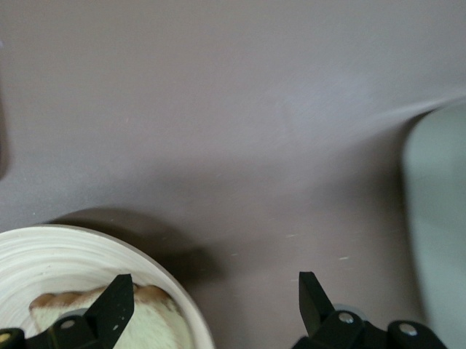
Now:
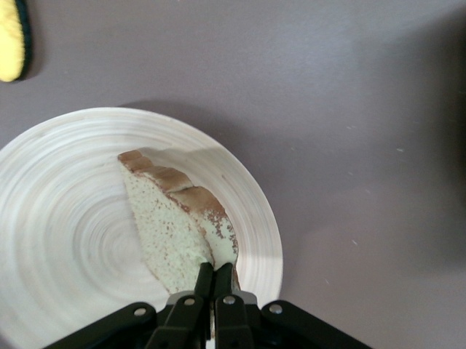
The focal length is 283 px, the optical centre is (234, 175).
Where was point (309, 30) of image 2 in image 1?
[246, 146]
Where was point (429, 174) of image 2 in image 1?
[376, 283]
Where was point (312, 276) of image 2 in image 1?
out of view
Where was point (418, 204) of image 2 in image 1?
[367, 314]
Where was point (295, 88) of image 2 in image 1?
[235, 198]
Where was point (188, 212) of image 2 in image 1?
out of view
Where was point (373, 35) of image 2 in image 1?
[307, 151]
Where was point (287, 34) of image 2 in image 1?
[225, 150]
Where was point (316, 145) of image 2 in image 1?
[257, 252]
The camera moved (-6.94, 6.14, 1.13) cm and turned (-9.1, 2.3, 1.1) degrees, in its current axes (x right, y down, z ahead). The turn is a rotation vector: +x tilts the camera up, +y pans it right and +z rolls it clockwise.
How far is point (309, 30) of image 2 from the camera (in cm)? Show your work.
Match in image 1: (246, 146)
Lens distortion: small
Corrected for the turn = (246, 146) rotated by (9.1, -2.3, -1.1) degrees = (234, 99)
Shift in x = 234 − 309 = -75 px
Pixels from centre = 234 − 234 = 0 px
Depth = (focal length × move right − pixels from centre × move ahead) ÷ shift = (283 × (-6.94) − 0 × 1.13) ÷ (-75) = (-1964.02 − 0) ÷ (-75) = -1964.02 ÷ (-75) = 26.2 cm
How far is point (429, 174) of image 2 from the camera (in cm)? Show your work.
Match in image 1: (376, 283)
Lens distortion: small
Corrected for the turn = (376, 283) rotated by (9.1, -2.3, -1.1) degrees = (358, 230)
Shift in x = 358 − 429 = -71 px
Pixels from centre = 358 − 234 = 124 px
Depth = (focal length × move right − pixels from centre × move ahead) ÷ shift = (283 × (-6.94) − 124 × 1.13) ÷ (-71) = (-1964.02 − 140.12) ÷ (-71) = -2104.14 ÷ (-71) = 29.6 cm
